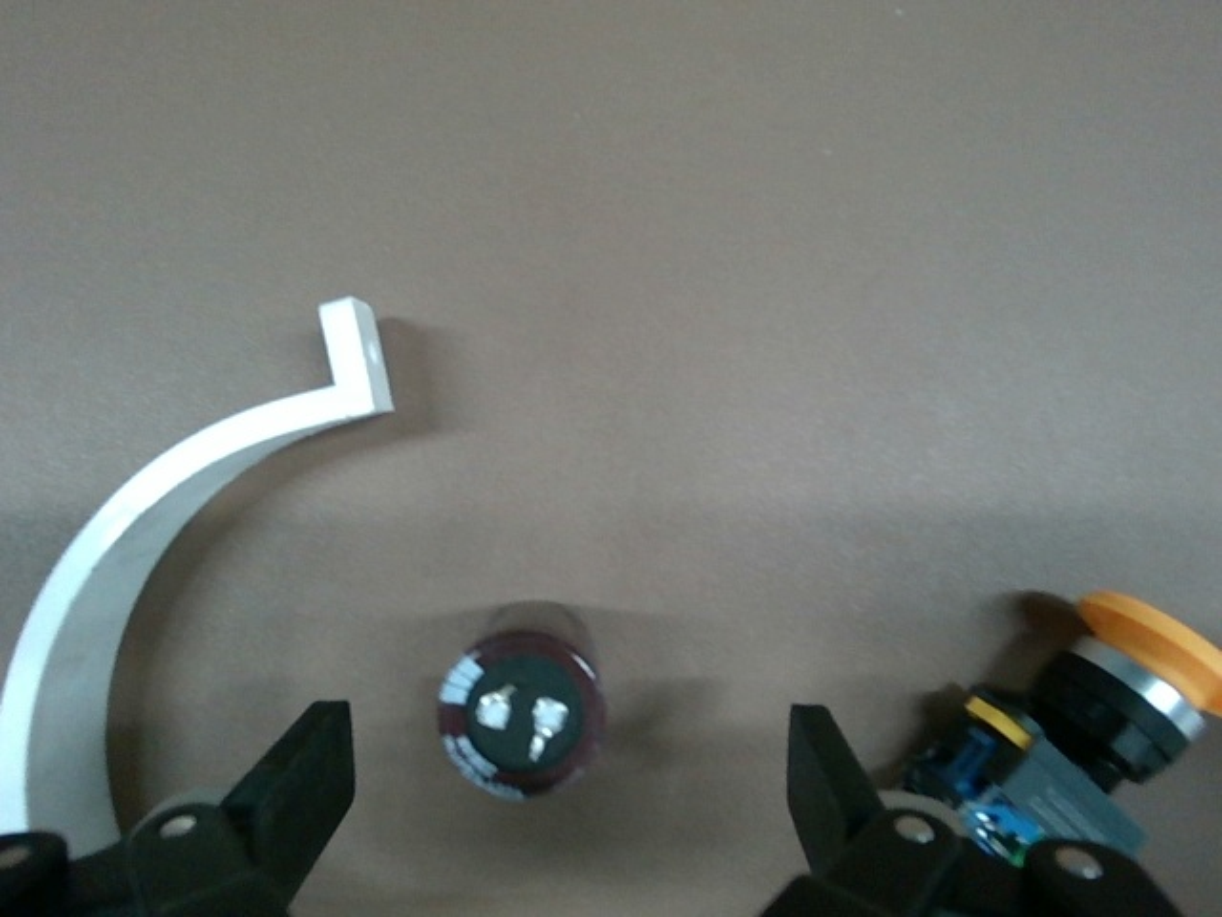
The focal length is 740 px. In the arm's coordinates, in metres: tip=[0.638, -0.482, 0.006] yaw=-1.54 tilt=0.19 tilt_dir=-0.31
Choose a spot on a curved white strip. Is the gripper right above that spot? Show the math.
Curved white strip: pixel (58, 686)
Spot straight below the gripper: (570, 746)
Gap right in the picture ≈ -0.105 m
Gap up in the picture ≈ 0.017 m
Picture right, in the arm's axes = (cos(yaw), sin(yaw)) = (cos(-1.54), sin(-1.54)) = (0.031, -1.000)
Picture up, in the arm's axes = (-sin(yaw), cos(yaw)) = (1.000, 0.031)
Move = gap right · picture right + gap up · picture up = -0.105 · (0.031, -1.000) + 0.017 · (1.000, 0.031) = (0.014, 0.106) m
Goal = tip + move = (0.638, -0.482) + (0.014, 0.106) = (0.652, -0.376) m
Distance to move = √(0.014² + 0.106²) = 0.107 m
Lined up (within 0.02 m)? 0.107 ≥ 0.02, so no
